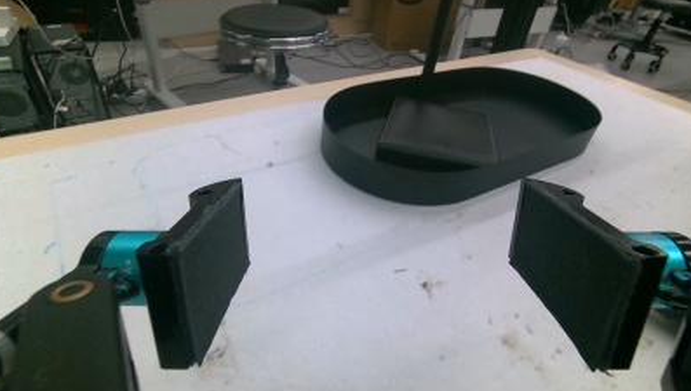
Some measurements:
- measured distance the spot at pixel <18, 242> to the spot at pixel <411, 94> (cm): 35
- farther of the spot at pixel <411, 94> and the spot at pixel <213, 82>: spot at pixel <213, 82>
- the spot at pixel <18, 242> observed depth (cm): 22
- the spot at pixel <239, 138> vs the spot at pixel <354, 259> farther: spot at pixel <239, 138>
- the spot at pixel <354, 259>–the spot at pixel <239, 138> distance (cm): 17
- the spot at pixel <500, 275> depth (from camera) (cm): 23
